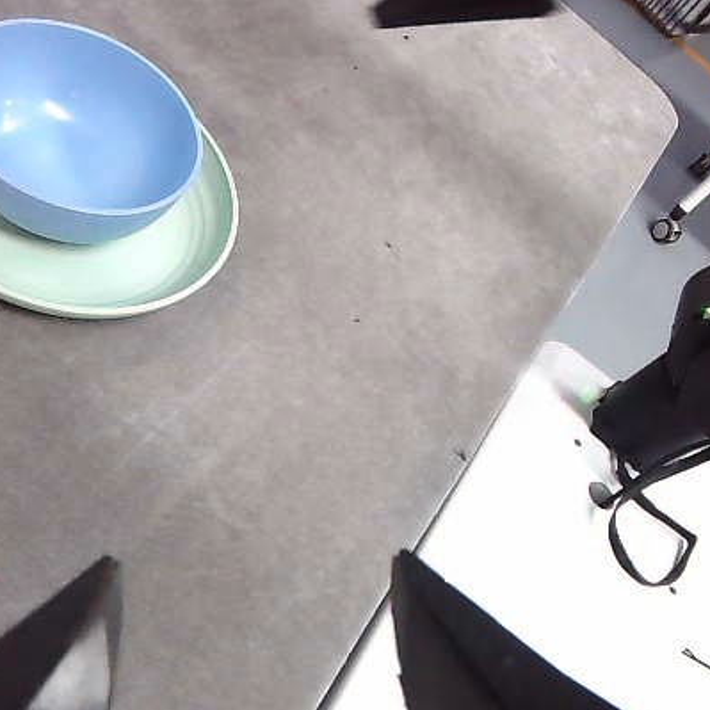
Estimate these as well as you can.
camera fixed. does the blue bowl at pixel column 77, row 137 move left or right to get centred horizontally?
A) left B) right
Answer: B) right
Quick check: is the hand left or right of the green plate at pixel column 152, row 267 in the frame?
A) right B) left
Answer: A) right
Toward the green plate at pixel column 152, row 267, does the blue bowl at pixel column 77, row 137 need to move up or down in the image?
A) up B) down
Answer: B) down
